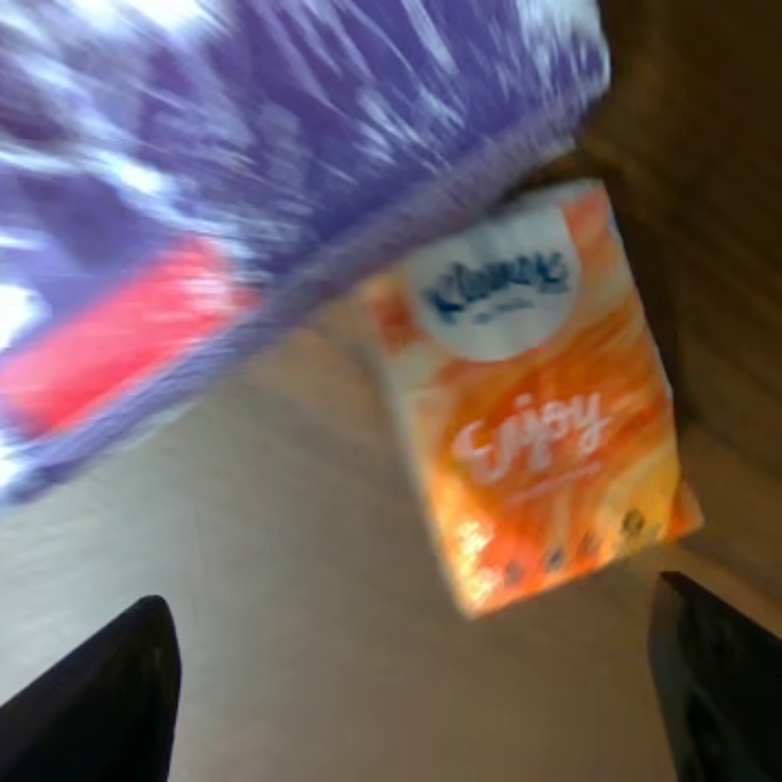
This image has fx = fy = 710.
the thin orange wrapper located at (526, 383) L/R of the gripper ... Right
the thin orange wrapper located at (526, 383) offset from the jaw tips along pointing direction ... 66 mm
gripper line to the thin orange wrapper located at (526, 383), vertical (wrist cam) ... 10 mm up
